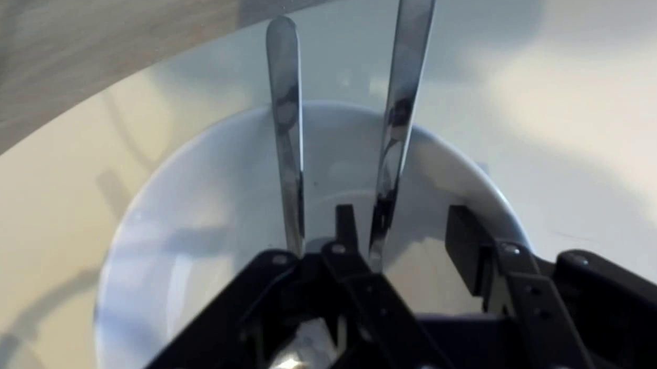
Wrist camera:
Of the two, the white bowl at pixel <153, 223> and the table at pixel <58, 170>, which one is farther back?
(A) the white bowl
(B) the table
B
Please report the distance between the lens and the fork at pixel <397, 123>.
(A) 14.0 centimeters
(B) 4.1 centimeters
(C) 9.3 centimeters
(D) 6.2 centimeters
A
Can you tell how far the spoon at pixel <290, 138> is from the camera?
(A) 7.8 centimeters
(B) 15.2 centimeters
B
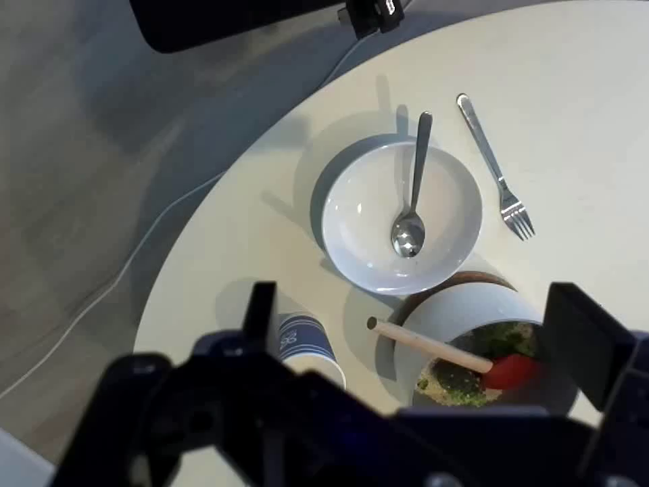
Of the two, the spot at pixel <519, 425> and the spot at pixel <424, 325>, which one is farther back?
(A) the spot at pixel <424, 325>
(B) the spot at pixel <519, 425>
A
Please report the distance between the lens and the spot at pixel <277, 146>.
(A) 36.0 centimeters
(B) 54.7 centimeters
B
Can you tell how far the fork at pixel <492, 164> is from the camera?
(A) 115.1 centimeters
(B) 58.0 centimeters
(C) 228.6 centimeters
B
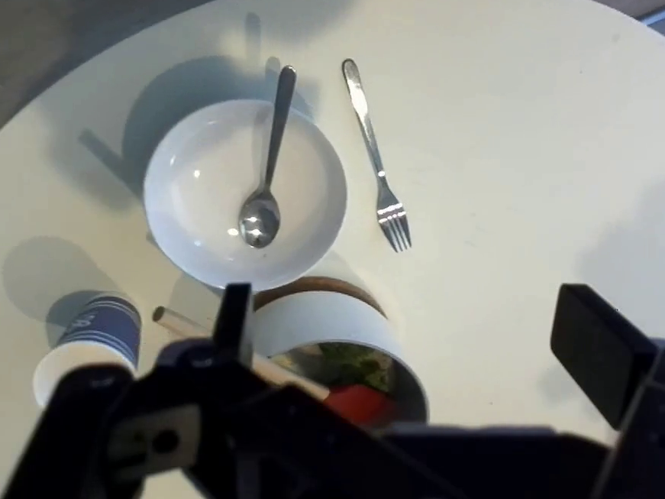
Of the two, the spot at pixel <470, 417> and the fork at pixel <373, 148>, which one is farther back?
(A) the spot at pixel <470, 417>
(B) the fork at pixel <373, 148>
A
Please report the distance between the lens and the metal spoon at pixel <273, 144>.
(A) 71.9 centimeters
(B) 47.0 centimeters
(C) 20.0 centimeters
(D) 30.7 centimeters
B
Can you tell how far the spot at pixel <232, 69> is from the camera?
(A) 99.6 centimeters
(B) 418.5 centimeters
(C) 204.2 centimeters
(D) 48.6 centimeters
D
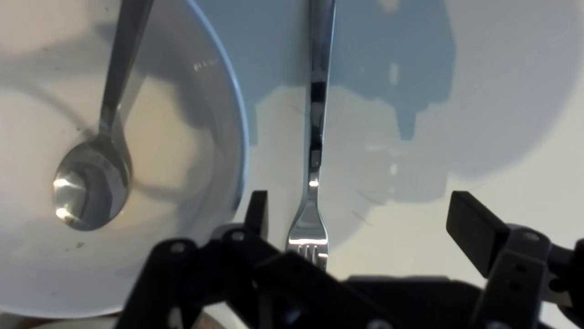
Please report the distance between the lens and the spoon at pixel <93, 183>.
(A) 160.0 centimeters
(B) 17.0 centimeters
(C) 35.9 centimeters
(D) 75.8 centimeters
B
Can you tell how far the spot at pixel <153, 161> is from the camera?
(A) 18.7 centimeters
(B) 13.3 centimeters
A
